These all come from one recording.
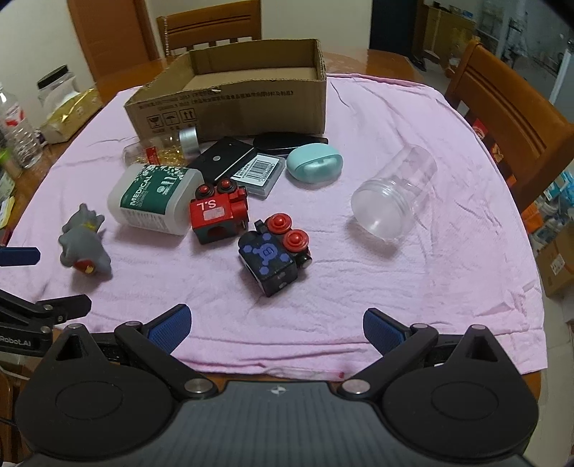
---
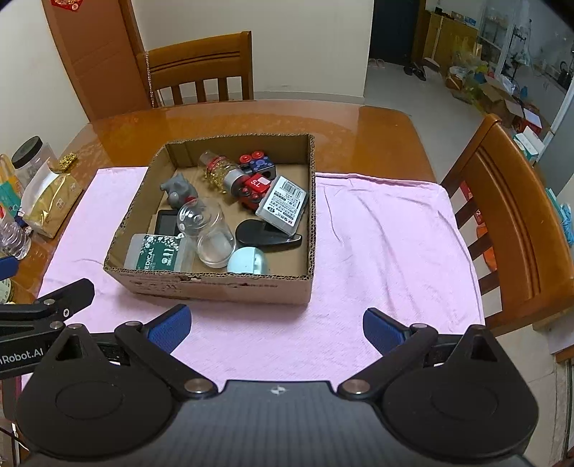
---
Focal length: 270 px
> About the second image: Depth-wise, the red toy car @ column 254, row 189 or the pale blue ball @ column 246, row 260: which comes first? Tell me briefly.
the pale blue ball
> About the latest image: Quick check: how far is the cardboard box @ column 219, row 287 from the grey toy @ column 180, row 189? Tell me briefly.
Approximately 152 mm.
